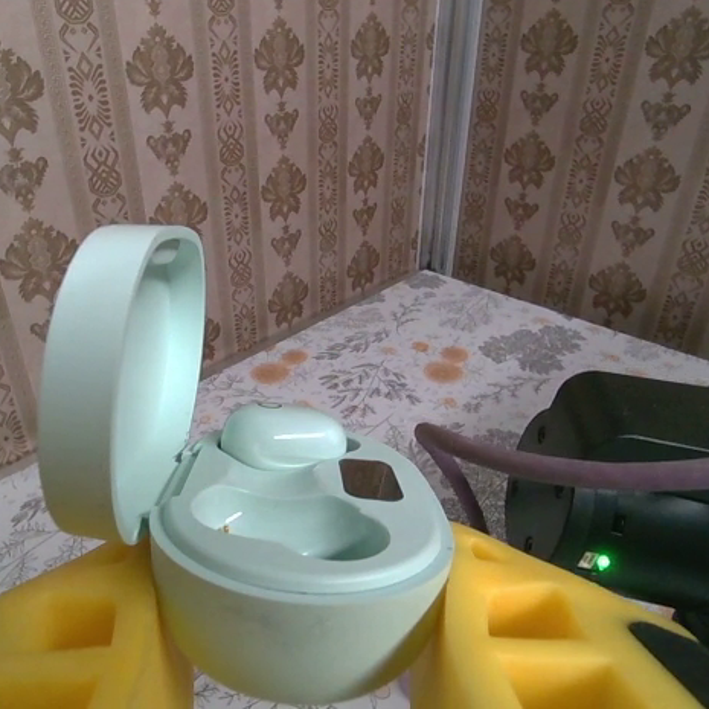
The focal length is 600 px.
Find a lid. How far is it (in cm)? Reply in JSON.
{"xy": [154, 305], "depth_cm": 9.7}
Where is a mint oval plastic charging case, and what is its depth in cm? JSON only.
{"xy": [301, 586], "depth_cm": 6.1}
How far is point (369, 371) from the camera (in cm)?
62.9
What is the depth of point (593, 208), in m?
0.719
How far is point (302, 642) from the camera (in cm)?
6.1
